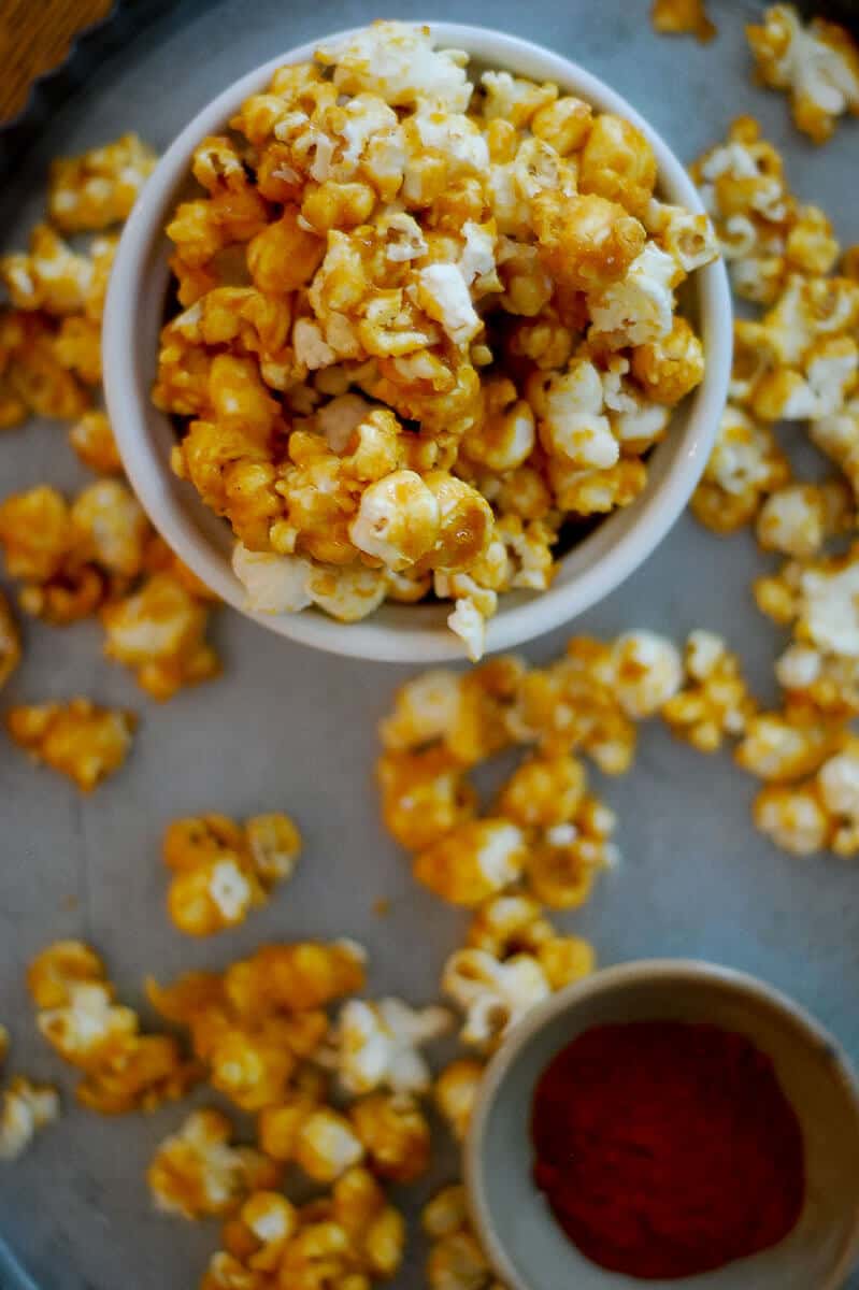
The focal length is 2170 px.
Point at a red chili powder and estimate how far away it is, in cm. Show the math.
Location: (666, 1148)
Edges: (537, 1086), (800, 1210)
Size in the image = sqrt((800 - 537)^2 + (1210 - 1086)^2) = 291 px
Real size ≈ 5.8 cm
Depth = focal length * real size / size in the image = 2170 * 5.8 / 291 = 43.3 cm
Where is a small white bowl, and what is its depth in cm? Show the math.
Location: (398, 620)
Edges: (103, 331), (702, 460)
Size in the image = sqrt((702 - 103)^2 + (460 - 331)^2) = 613 px
Real size ≈ 11.0 cm
Depth = focal length * real size / size in the image = 2170 * 11.0 / 613 = 38.9 cm
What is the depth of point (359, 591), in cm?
37.6
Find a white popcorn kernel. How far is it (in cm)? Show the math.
Location: (272, 581)
Edges: (232, 557), (310, 602)
Size in the image = sqrt((310 - 232)^2 + (602 - 557)^2) = 90 px
Real size ≈ 1.5 cm
Depth = focal length * real size / size in the image = 2170 * 1.5 / 90 = 36.2 cm
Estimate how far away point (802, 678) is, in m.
0.444
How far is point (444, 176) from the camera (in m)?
0.356
